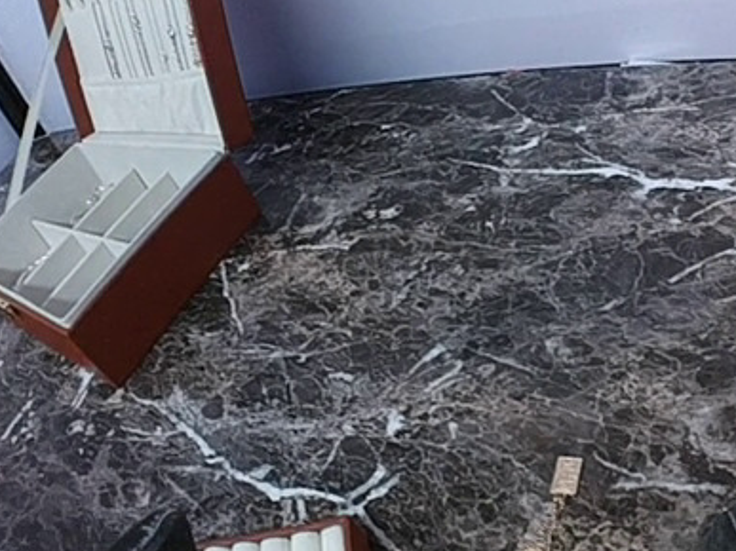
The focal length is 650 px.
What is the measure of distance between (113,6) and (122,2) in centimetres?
1.5

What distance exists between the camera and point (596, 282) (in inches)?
13.11

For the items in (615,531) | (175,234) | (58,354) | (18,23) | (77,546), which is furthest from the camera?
(18,23)

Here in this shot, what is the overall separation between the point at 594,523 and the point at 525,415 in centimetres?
6.5

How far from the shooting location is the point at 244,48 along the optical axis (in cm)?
63.4

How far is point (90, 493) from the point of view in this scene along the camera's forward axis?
14.07 inches

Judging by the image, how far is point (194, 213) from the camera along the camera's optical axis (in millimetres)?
440

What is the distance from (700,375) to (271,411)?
0.735 feet

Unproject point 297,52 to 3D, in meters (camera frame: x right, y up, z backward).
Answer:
(-0.072, 0.218, -0.614)

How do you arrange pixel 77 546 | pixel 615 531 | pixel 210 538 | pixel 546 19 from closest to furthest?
1. pixel 615 531
2. pixel 210 538
3. pixel 77 546
4. pixel 546 19

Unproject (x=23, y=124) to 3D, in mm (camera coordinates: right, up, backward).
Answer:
(-522, 214, -873)

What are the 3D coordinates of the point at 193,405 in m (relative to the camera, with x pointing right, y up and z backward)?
(-0.105, -0.078, -0.378)

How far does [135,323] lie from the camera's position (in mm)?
413

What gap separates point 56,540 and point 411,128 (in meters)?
0.387

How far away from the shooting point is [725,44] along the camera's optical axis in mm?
440

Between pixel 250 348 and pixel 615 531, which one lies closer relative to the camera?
pixel 615 531

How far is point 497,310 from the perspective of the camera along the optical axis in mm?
346

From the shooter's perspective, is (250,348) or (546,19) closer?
(250,348)

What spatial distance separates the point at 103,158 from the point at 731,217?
0.515m

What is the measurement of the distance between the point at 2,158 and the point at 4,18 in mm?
217

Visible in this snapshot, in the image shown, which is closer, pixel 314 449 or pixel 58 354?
pixel 314 449

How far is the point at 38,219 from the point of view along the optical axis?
0.556 metres

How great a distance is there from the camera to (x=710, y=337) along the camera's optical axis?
0.283 metres
